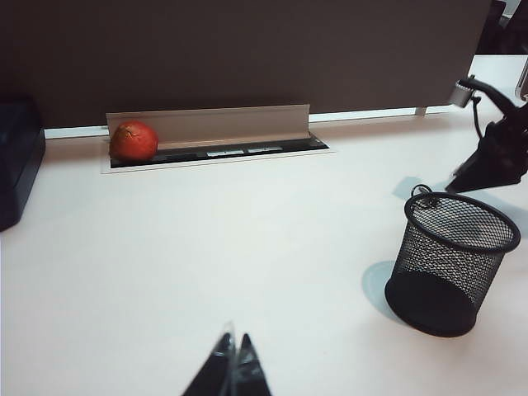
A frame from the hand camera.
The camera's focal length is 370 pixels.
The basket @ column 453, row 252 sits 28.4 centimeters from the camera.
